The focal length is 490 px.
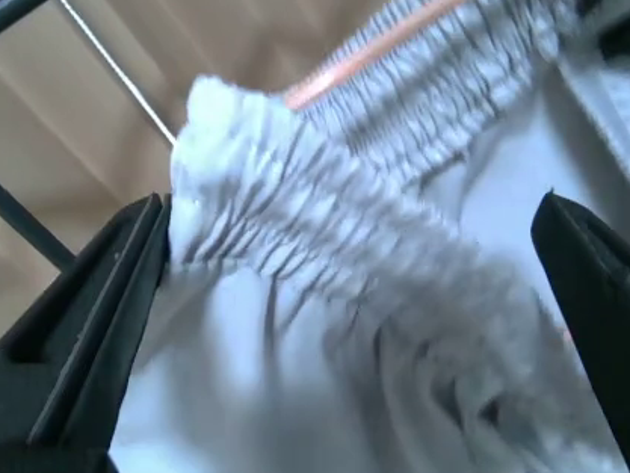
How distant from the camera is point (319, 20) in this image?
0.653m

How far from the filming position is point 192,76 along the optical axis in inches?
24.61

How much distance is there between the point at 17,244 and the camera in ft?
2.008

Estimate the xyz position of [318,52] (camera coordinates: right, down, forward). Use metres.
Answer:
(0.005, -0.255, 0.672)

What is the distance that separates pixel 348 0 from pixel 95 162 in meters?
0.394

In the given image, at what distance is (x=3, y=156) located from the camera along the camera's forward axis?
1.904 ft

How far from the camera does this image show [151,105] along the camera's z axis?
24.20 inches

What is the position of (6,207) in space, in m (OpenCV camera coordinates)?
(-0.267, -0.025, 0.421)

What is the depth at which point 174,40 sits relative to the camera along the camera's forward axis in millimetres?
604

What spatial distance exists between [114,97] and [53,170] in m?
0.120

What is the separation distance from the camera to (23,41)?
53.4 cm

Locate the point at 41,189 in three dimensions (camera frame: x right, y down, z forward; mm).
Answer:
(-342, -59, 610)

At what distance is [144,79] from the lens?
60.2 centimetres

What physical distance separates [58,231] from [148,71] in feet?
0.789

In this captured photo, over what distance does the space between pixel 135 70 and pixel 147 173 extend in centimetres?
12.8

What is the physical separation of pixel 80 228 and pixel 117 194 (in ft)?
0.235

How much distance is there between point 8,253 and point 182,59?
32.5 centimetres

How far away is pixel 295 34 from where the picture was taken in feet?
2.129
